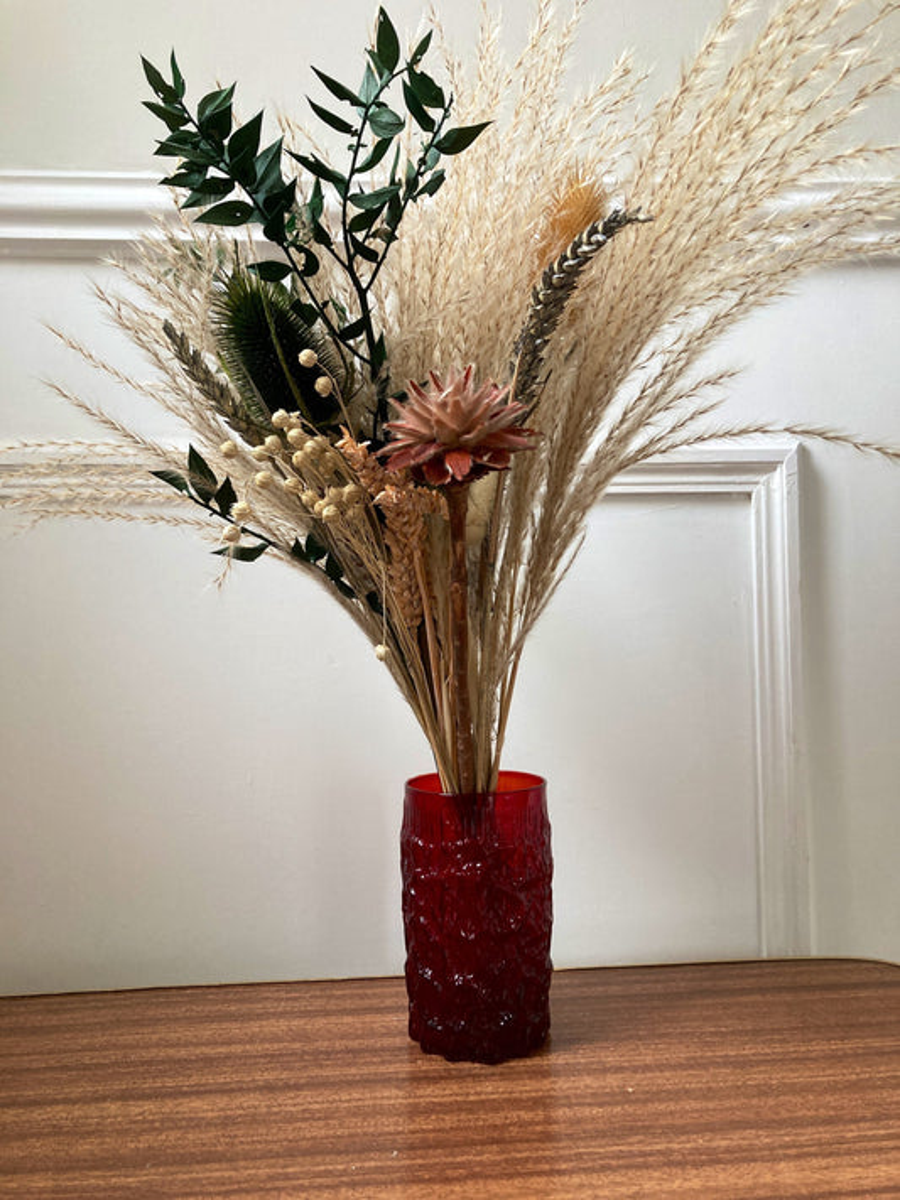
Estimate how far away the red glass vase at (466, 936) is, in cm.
78.6
